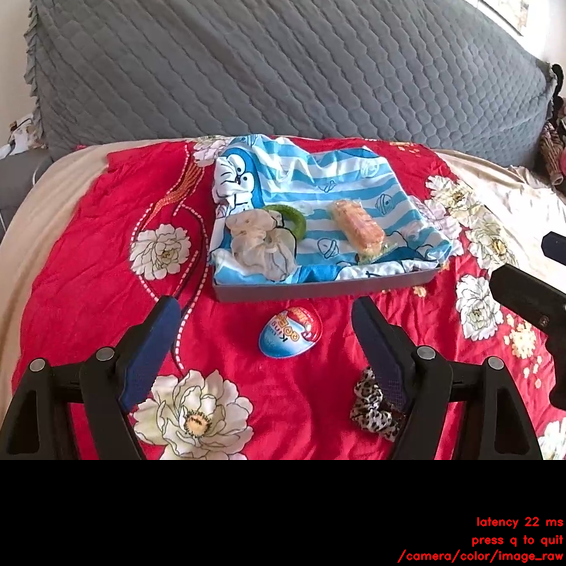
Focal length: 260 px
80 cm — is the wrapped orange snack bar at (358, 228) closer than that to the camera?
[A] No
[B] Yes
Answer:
[B]
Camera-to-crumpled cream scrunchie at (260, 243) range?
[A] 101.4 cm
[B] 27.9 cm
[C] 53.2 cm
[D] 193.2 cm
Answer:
[B]
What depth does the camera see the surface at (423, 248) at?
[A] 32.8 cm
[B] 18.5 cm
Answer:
[A]
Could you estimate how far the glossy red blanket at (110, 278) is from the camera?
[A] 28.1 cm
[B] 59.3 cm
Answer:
[A]
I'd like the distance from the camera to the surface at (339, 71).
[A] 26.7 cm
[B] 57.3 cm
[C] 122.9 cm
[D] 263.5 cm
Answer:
[B]
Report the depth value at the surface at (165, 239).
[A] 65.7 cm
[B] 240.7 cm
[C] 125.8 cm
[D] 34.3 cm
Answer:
[D]
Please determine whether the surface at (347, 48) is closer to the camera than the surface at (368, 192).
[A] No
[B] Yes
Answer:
[A]
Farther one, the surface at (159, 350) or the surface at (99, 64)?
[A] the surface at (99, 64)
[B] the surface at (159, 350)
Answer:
[A]
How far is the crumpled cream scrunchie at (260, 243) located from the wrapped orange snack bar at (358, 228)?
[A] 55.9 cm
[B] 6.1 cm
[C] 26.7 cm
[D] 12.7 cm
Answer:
[D]
